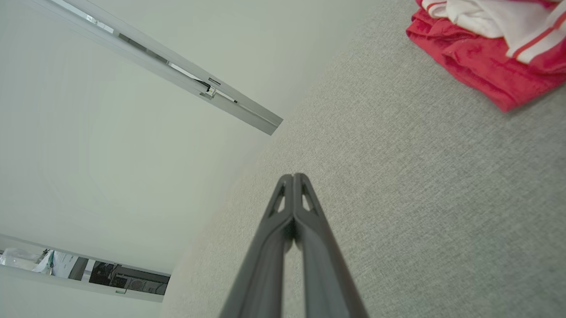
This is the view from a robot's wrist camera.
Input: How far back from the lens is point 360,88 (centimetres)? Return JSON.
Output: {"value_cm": 27.5}
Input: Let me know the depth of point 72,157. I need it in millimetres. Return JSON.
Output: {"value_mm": 802}
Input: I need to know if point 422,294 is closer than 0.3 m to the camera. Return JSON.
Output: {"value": true}
